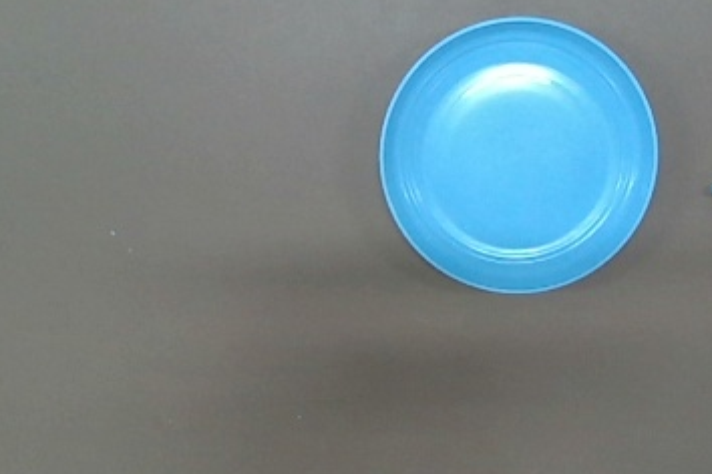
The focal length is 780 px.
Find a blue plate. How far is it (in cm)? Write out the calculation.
Location: (517, 135)
Edge pixels: (381, 154), (656, 154)
Apparent size = 656 − 381 = 275 px
Physical size ≈ 19.5 cm
Depth = focal length × physical size / apparent size = 780 × 19.5 / 275 = 55.3 cm
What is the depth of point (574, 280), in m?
0.56
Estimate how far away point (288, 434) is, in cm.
61.6
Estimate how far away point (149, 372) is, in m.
0.61
